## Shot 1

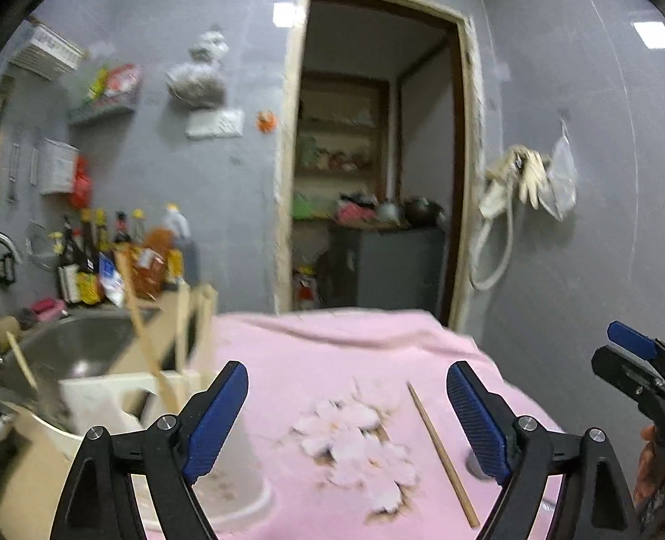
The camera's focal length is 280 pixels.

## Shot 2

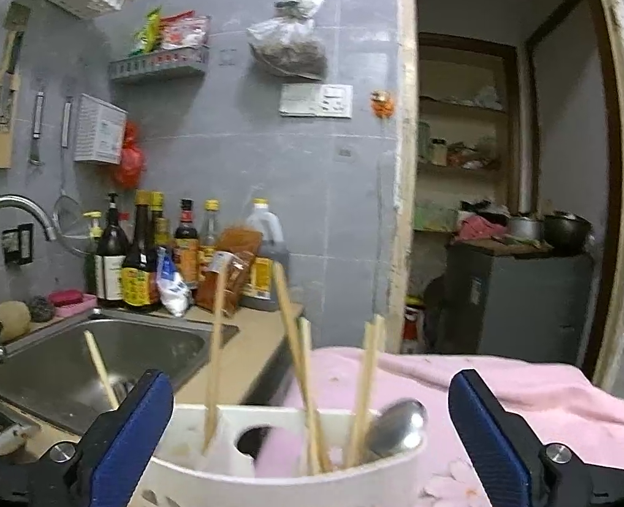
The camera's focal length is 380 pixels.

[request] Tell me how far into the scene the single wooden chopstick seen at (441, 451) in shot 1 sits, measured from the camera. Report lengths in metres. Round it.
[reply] Somewhere near 0.24 m.
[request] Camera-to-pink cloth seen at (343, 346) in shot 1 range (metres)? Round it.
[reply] 0.47 m from the camera.
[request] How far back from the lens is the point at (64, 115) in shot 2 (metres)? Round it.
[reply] It's roughly 0.70 m from the lens.
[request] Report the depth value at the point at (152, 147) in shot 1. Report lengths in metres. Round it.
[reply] Depth: 0.70 m.
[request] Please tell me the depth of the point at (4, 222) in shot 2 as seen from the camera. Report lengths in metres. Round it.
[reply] I'd estimate 0.56 m.
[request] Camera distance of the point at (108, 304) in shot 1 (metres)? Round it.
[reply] 0.59 m or so.
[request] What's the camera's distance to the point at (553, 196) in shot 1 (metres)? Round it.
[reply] Roughly 0.64 m from the viewpoint.
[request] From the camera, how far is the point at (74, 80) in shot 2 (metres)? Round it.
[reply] It's roughly 0.70 m from the lens.
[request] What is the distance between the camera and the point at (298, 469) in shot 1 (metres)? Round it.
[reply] About 0.22 m from the camera.
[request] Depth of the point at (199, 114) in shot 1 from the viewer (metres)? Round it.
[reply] 0.71 m from the camera.
